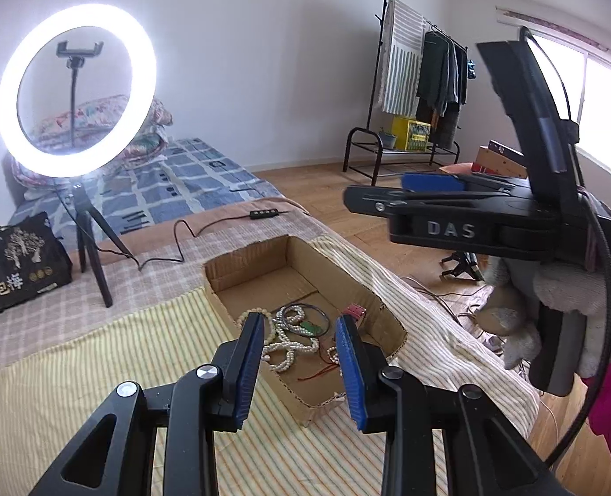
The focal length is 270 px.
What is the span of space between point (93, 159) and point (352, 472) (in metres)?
0.514

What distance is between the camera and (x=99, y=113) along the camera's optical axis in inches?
27.78

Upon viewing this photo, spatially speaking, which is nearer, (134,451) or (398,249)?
(134,451)

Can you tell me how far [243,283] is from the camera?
422 millimetres

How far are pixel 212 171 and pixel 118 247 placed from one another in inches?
23.23

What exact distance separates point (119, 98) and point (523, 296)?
4.086ft

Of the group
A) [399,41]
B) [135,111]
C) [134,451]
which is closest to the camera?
[134,451]

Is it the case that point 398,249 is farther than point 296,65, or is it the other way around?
point 296,65

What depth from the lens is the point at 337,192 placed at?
1671 millimetres

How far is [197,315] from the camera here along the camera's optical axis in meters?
0.361

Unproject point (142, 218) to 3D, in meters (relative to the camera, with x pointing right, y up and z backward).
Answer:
(-0.422, 0.079, -0.607)

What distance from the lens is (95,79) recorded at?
2.906 ft

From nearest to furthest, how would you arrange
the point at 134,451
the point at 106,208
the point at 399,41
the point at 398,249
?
the point at 134,451 < the point at 106,208 < the point at 398,249 < the point at 399,41

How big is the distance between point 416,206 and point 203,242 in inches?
18.85

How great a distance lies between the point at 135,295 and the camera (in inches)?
14.78

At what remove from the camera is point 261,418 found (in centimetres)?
25.3

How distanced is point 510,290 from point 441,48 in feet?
7.755

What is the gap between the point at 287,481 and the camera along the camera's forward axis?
194 millimetres

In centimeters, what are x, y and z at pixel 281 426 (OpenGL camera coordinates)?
(-2.5, -19.4, -24.8)

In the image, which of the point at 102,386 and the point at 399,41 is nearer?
the point at 102,386

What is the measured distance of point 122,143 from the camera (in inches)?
11.88

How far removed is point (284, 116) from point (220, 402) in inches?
76.14

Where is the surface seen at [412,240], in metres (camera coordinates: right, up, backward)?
(0.048, 0.003, -0.115)
